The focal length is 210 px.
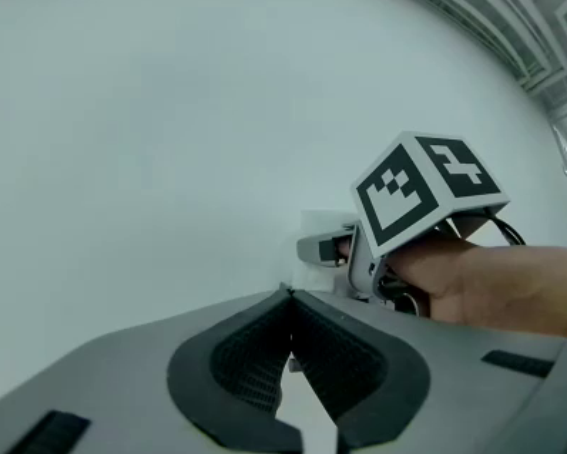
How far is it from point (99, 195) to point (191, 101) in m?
0.218

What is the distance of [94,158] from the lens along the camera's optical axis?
10.52 inches

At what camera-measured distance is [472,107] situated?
599 millimetres

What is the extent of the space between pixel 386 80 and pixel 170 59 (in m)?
0.545

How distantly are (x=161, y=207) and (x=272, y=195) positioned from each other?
0.553ft

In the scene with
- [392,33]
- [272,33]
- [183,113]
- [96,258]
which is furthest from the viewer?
[392,33]

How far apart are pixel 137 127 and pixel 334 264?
359mm

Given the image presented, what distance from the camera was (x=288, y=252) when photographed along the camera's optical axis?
0.328 m

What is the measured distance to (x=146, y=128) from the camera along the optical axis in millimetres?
294

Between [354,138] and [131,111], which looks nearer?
[131,111]

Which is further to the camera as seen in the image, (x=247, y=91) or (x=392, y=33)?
(x=392, y=33)

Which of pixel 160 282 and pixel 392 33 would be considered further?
pixel 392 33

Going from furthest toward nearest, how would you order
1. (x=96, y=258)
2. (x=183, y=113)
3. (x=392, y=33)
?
(x=392, y=33) > (x=183, y=113) > (x=96, y=258)

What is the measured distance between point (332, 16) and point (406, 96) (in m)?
0.358

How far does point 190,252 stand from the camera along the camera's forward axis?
0.294m

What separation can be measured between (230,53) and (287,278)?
45.6 centimetres

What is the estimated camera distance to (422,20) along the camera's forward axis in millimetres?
671

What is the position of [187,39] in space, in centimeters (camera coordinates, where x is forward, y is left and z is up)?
(33.5, 21.6, 39.7)

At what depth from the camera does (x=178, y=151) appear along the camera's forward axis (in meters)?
0.306

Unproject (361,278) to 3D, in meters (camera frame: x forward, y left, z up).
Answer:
(0.162, -0.060, -0.041)

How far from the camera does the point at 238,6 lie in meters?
0.386

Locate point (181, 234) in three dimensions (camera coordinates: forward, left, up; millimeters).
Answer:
(294, 144, -13)

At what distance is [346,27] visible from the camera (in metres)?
0.474
